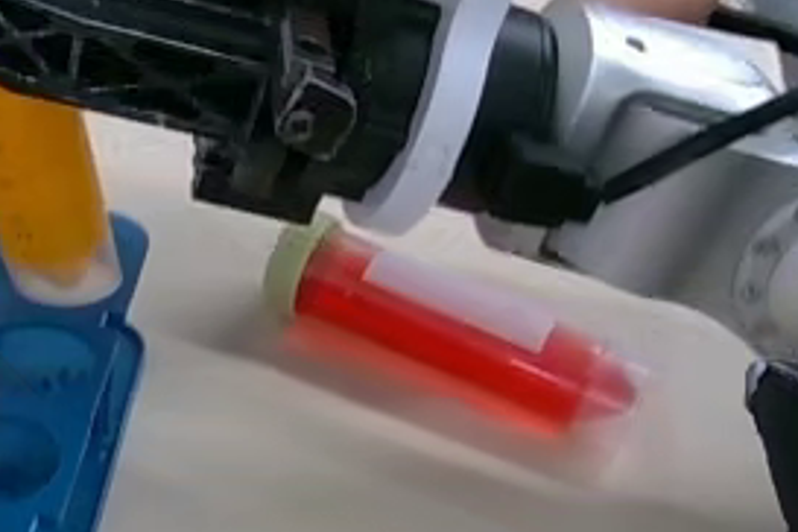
Tell me how wide the red tube located at 448,323 is.
2.9 cm.
How long is the red tube located at 448,323 in actual size?
11.3 cm.
I'd like the distance from the camera to the red tube located at 448,323.
33.3 cm.
